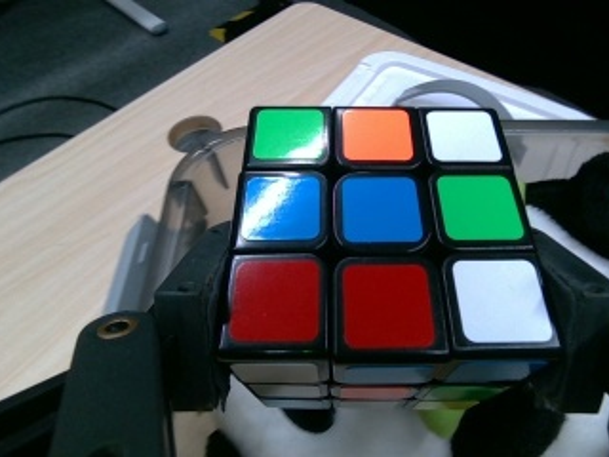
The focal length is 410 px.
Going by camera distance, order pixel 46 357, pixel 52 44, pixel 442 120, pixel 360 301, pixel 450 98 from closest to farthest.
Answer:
pixel 360 301
pixel 442 120
pixel 46 357
pixel 450 98
pixel 52 44

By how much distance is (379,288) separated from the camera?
0.074m

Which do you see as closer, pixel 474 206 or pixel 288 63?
pixel 474 206

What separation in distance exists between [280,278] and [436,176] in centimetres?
3.9

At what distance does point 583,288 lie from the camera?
67 millimetres

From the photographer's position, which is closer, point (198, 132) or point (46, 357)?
point (46, 357)

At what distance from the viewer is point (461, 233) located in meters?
0.079

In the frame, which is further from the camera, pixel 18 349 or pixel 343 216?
pixel 18 349

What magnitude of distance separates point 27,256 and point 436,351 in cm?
34.3

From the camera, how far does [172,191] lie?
0.581 feet

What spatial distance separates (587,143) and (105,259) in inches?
12.44

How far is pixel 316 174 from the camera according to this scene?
3.51 inches

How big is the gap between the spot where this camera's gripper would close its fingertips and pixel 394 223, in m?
0.032

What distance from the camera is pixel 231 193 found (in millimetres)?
208

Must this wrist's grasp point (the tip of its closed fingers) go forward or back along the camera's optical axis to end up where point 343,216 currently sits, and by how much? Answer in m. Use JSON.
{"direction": "back", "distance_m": 0.030}

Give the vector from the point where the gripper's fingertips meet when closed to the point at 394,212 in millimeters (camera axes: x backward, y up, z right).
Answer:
(30, 11, 0)

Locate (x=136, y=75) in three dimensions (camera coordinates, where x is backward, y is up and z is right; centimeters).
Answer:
(-150.6, 54.3, -59.3)

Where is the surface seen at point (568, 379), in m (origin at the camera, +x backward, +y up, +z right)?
(-0.068, -0.026, 0.046)

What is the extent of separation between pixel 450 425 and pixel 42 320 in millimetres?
271

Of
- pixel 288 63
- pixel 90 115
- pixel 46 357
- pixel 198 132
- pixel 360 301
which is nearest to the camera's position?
pixel 360 301

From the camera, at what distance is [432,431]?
14.8 cm

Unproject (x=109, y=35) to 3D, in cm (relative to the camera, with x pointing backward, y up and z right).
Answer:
(-166.5, 75.5, -75.8)

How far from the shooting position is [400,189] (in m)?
0.085

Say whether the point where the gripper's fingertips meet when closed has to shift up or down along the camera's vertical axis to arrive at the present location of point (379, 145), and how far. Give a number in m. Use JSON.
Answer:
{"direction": "up", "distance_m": 0.026}

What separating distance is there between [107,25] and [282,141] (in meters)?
1.961

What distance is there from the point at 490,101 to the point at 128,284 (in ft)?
0.981

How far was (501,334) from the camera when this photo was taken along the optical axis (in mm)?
68
